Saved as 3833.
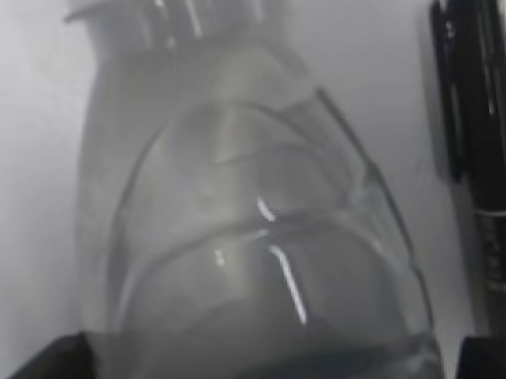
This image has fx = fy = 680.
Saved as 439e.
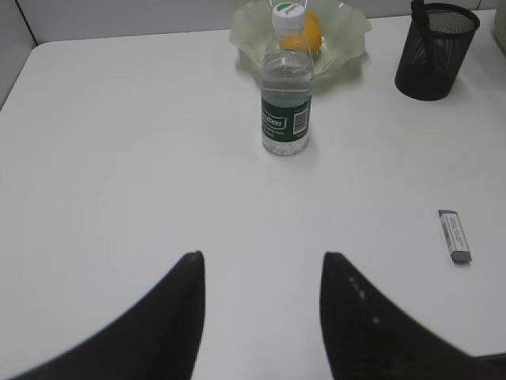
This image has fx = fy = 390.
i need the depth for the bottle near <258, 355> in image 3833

10.4cm

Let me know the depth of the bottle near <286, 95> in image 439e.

41.5cm

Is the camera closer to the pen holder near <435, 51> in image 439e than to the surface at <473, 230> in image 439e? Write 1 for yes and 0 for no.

0

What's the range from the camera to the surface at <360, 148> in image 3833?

14.3cm

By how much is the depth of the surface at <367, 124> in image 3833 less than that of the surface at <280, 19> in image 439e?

22.5cm

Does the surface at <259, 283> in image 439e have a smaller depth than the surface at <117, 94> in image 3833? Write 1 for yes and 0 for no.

0

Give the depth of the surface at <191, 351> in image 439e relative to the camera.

10.2cm

